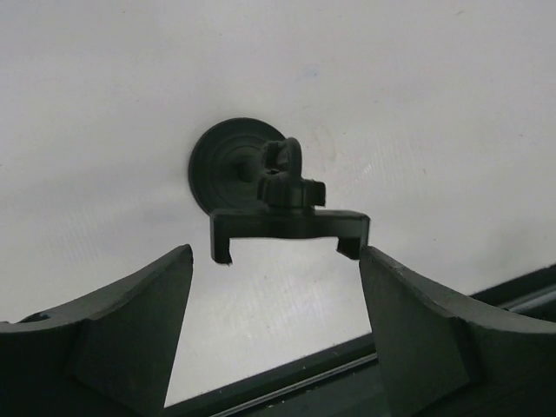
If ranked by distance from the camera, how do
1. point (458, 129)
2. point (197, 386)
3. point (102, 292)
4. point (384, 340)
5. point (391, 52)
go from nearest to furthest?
point (102, 292), point (384, 340), point (197, 386), point (391, 52), point (458, 129)

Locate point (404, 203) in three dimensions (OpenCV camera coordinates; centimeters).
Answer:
(14.7, -1.2, 40.0)

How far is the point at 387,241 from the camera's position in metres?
0.397

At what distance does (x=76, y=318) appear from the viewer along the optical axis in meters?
0.072

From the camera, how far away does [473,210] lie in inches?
16.69

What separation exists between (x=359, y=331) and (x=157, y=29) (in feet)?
1.259

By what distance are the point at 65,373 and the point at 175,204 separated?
0.938 feet

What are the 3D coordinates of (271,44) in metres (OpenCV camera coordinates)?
(-0.008, -0.177, 0.354)

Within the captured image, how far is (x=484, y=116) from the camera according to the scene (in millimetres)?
422

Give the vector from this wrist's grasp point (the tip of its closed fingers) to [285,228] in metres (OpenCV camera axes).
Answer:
(0.004, -0.011, 0.001)

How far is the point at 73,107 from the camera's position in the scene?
313 mm

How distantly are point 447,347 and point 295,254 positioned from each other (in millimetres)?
299

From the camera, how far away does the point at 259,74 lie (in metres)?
0.353

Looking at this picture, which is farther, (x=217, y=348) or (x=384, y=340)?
(x=217, y=348)

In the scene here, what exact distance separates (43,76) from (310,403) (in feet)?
1.398

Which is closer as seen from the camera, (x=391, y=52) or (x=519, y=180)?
(x=391, y=52)

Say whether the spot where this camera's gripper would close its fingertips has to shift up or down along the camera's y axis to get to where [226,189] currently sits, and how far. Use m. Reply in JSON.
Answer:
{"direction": "up", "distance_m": 0.041}

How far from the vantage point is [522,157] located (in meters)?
0.438

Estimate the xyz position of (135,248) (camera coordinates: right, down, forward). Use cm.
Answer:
(-14.1, 3.4, 33.1)

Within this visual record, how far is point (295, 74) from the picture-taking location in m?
0.362

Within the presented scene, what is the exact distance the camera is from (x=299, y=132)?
36.6 centimetres

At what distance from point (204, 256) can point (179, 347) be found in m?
0.096

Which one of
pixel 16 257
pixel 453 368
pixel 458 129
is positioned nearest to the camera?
pixel 453 368

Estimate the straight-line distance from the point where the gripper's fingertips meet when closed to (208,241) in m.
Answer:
0.211

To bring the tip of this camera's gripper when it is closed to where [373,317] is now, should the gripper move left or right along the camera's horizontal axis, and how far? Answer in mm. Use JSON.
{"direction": "right", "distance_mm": 37}

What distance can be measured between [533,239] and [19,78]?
611 millimetres

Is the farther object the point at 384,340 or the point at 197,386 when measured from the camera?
the point at 197,386
